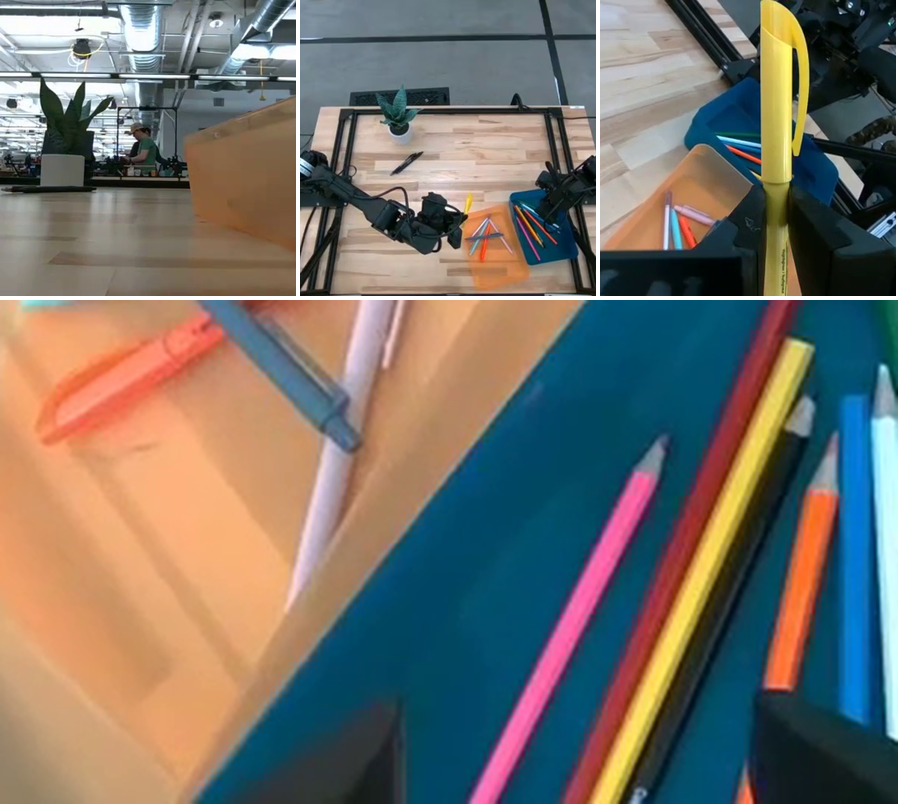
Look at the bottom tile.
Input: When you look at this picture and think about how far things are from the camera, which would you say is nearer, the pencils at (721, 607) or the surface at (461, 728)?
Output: the pencils at (721, 607)
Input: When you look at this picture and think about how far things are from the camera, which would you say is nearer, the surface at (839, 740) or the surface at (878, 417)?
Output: the surface at (839, 740)
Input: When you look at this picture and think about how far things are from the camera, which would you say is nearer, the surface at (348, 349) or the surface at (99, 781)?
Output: the surface at (348, 349)
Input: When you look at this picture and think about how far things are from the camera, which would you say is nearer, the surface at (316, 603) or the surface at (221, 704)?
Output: the surface at (316, 603)
